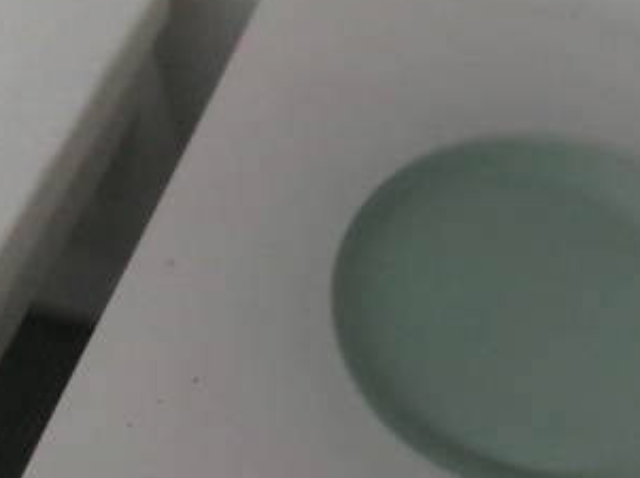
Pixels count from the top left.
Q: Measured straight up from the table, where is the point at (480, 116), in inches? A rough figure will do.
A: about 0 inches
